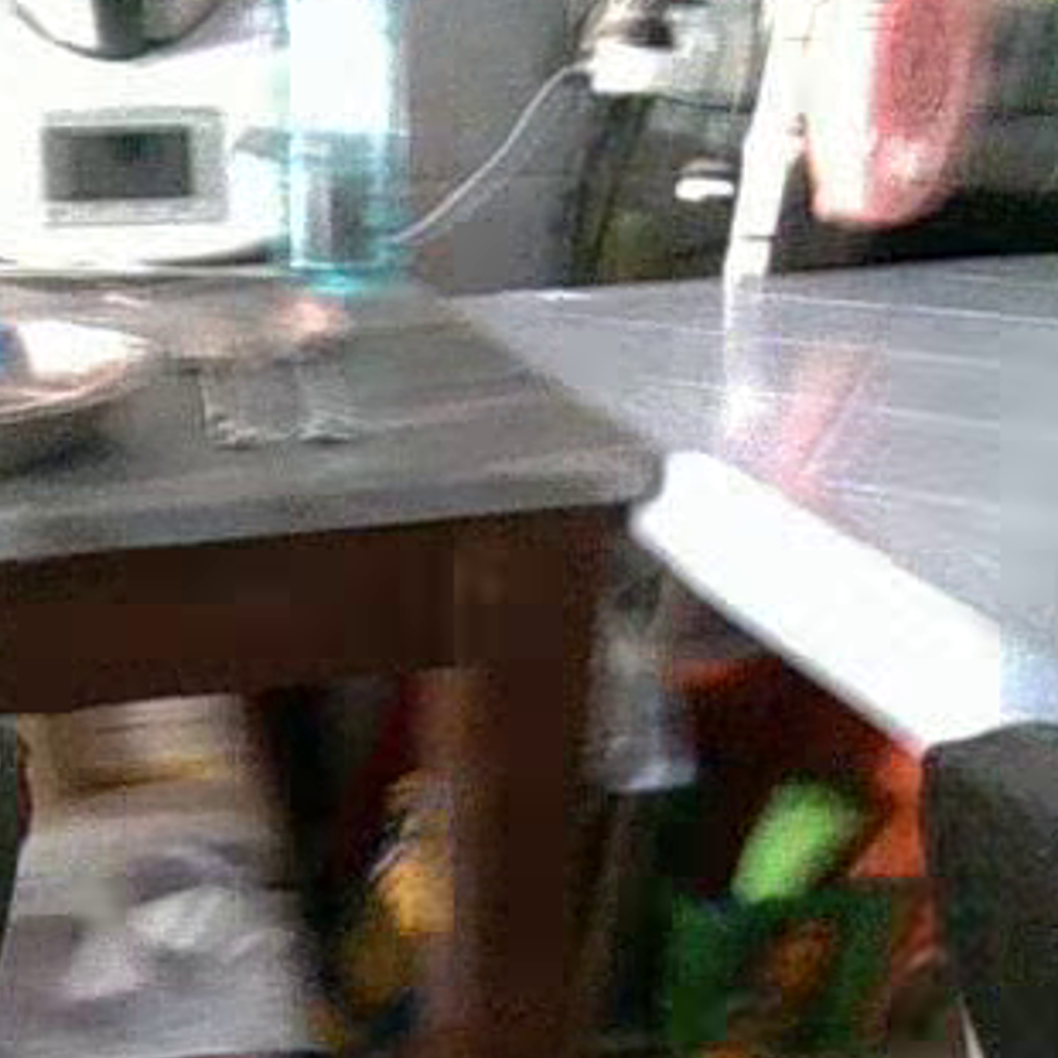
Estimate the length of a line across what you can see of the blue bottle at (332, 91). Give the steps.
Actual size ≈ 6.6 cm
Endpoints: (287, 93), (403, 90)
Size in the image = √((403 − 287)² + (93 − 90)²) = 116 px
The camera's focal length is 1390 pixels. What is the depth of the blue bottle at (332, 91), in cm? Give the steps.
Distance = focal length × actual size ÷ size in the image = 1390 × 6.6 ÷ 116 = 79.1 cm
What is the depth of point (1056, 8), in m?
0.871
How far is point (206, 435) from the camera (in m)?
0.570
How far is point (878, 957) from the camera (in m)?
1.150
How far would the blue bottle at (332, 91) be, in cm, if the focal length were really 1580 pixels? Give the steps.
Distance = focal length × actual size ÷ size in the image = 1580 × 6.6 ÷ 116 = 89.9 cm
